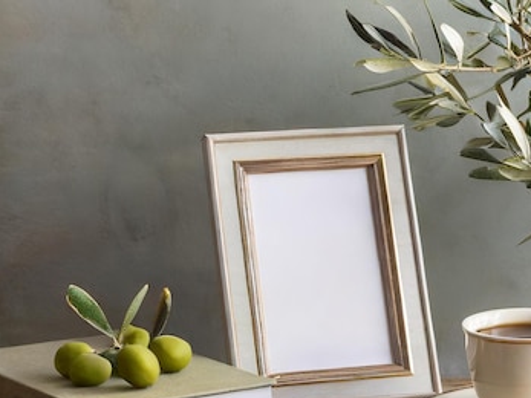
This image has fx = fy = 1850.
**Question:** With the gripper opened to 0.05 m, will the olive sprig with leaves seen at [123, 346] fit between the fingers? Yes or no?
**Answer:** No.

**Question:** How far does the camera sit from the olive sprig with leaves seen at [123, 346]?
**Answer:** 1.40 m.

